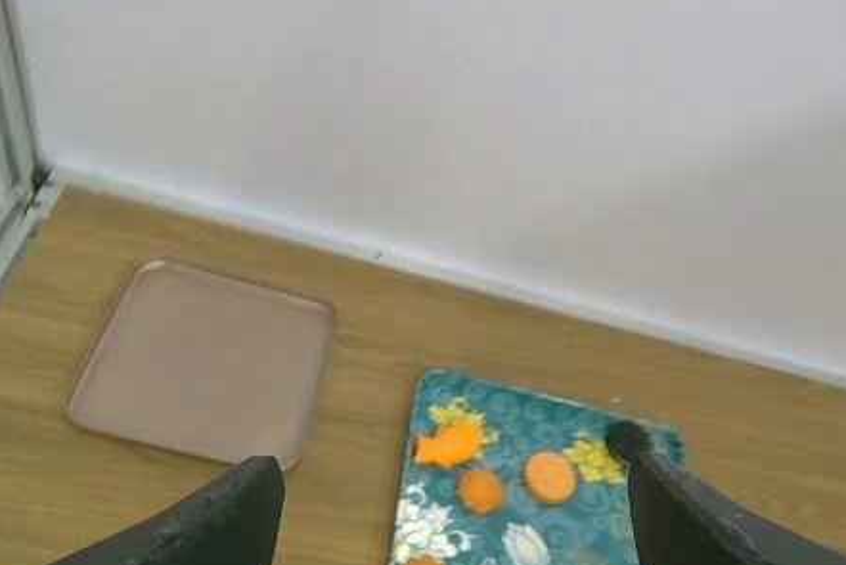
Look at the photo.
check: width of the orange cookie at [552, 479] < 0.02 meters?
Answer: No.
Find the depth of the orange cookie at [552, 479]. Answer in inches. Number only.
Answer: 25.5
